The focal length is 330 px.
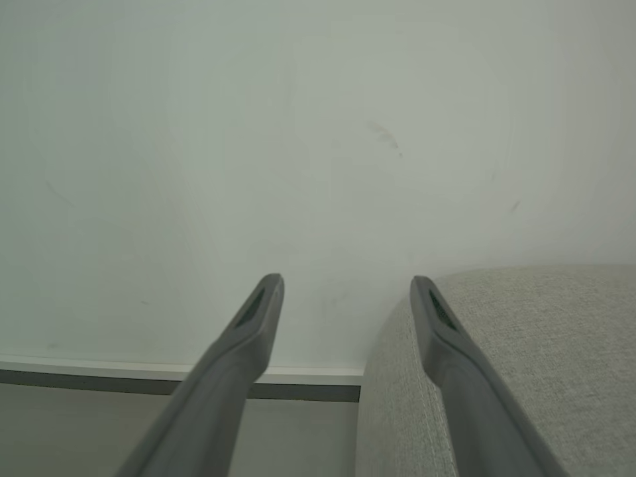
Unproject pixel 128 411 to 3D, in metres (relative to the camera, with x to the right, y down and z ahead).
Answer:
(-0.308, 0.282, 0.550)

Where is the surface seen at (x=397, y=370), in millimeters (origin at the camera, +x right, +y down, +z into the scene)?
(56, 94, 227)

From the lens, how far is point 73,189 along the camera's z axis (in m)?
0.413

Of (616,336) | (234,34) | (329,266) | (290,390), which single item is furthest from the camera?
(290,390)

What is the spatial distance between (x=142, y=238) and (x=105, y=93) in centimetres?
17.2

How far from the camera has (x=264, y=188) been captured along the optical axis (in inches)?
15.20

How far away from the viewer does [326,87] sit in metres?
0.327

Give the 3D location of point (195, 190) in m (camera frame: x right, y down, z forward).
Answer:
(-0.143, -0.056, 0.397)

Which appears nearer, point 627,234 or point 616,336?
point 616,336

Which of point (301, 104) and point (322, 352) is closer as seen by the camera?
point (301, 104)

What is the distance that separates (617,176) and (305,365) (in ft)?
1.614

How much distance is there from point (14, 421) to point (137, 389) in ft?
0.642

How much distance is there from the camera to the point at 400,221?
38.7cm

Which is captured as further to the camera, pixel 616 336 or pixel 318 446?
pixel 318 446

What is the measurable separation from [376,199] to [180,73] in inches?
9.56

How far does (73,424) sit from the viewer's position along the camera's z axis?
538 millimetres

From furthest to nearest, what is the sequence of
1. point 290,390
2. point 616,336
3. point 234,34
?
point 290,390, point 234,34, point 616,336

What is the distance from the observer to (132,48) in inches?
13.07

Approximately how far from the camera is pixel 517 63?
295 mm

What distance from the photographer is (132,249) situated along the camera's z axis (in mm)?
447

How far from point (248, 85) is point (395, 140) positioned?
161mm

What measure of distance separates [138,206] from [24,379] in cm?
45.8

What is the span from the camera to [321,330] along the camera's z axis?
484mm
